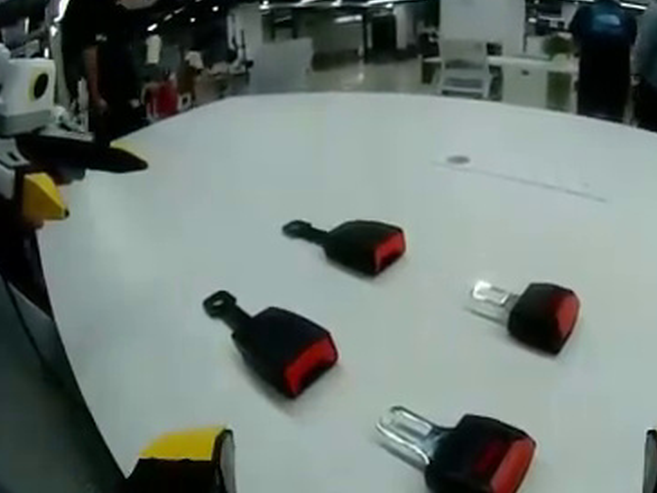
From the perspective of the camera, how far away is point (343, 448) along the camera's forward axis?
0.212 m

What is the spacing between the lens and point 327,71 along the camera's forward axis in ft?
16.342

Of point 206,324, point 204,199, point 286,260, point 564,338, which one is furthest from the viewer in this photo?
point 204,199

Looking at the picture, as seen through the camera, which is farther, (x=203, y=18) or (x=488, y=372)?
(x=203, y=18)

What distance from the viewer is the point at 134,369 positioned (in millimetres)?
303

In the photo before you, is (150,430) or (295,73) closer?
(150,430)

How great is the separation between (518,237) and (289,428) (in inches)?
12.49

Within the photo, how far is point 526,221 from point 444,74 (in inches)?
92.48

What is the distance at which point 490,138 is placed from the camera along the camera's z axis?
29.08 inches

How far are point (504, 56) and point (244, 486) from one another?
2832 millimetres

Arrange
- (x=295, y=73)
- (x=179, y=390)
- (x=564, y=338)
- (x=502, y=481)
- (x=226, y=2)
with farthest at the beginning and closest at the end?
(x=226, y=2) → (x=295, y=73) → (x=179, y=390) → (x=564, y=338) → (x=502, y=481)

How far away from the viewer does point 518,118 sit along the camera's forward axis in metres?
0.904

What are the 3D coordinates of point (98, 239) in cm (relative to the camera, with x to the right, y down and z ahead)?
(-40.8, -1.9, 58.1)

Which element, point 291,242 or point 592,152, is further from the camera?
point 592,152

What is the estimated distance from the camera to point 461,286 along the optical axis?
33.3 cm

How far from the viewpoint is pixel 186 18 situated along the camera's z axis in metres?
4.785

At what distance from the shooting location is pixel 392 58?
15.473 feet

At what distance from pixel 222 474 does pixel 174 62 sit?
5674 millimetres

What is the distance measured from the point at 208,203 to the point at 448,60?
2.336m

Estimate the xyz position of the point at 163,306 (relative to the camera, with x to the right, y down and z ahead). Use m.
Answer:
(-0.180, 0.059, 0.380)

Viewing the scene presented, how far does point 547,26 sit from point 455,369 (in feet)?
16.280

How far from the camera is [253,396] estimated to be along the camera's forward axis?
0.260 meters

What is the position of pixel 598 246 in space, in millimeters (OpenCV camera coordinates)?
(298, -4, 350)
